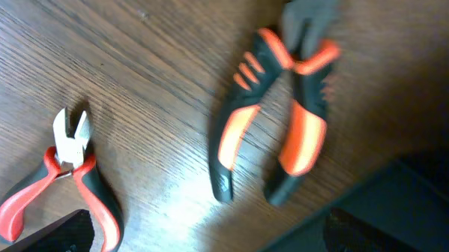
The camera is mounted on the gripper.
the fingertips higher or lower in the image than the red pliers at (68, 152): lower
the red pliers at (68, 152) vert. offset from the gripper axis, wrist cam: 1.1 cm up
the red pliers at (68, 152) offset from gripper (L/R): 7.0 cm left
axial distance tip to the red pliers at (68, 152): 3.4 cm
